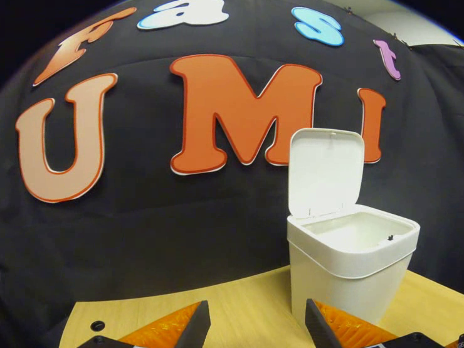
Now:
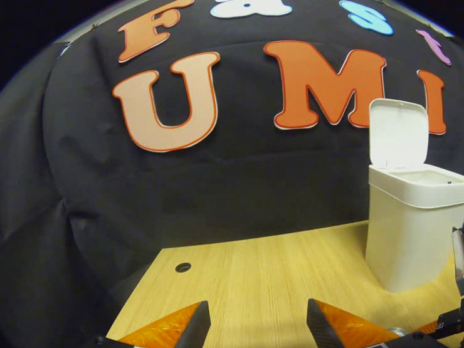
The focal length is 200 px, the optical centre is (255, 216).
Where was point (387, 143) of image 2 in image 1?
[313, 186]
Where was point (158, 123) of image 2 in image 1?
[46, 166]
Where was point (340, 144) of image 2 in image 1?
[254, 189]
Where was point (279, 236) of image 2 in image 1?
[190, 294]
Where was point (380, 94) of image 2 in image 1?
[307, 121]
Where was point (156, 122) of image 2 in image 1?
[44, 165]
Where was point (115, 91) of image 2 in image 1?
[17, 123]
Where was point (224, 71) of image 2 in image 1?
[119, 98]
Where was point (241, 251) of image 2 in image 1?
[149, 314]
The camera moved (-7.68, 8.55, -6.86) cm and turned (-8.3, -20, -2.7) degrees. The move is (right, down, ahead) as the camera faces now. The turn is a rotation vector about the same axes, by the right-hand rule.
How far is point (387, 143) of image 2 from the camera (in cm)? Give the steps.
Same point in image 1: (313, 186)
Lens distortion: too large to triangulate
Depth by eye ≈ 36.6 cm
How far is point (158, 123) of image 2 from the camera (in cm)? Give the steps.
Same point in image 1: (46, 166)
Lens distortion: too large to triangulate
Depth by eye ≈ 39.8 cm
